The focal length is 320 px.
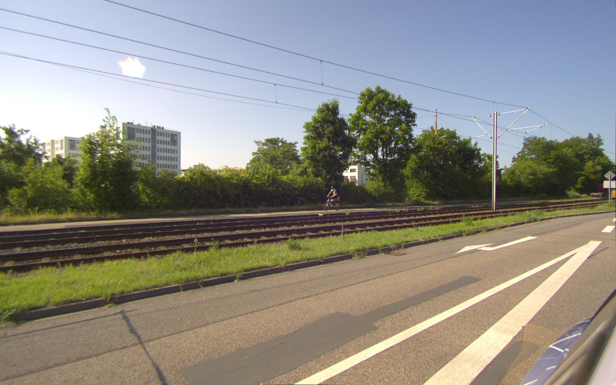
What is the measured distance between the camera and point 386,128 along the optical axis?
100.0ft

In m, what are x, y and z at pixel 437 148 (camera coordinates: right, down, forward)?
(15.28, -4.47, 36.35)

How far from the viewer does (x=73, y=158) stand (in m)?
18.0

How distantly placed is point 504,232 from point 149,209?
1846 cm

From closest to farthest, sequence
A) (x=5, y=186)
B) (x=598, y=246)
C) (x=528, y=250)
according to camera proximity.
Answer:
(x=528, y=250) → (x=598, y=246) → (x=5, y=186)

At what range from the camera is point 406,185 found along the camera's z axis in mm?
34544

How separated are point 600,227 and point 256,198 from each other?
1908 cm

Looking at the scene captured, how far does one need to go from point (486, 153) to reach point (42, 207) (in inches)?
2092

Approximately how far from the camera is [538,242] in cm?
933

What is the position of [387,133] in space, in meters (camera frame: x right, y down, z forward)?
(8.18, -5.17, 31.03)

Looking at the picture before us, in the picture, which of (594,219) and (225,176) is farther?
(225,176)

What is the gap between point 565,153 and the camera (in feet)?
201

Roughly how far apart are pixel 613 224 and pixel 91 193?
25.6 m

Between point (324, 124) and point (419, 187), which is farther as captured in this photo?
point (419, 187)

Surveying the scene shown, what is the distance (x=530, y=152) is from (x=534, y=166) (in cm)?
1011

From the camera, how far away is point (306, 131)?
27886 mm

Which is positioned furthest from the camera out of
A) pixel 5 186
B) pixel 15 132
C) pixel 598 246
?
pixel 15 132

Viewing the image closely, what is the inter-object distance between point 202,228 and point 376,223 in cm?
778

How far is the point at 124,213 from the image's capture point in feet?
60.5

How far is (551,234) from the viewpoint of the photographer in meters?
10.9

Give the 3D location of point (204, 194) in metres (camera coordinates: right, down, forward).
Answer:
(-6.62, 0.37, 21.29)

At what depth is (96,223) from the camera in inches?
572

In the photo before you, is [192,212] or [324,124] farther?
[324,124]
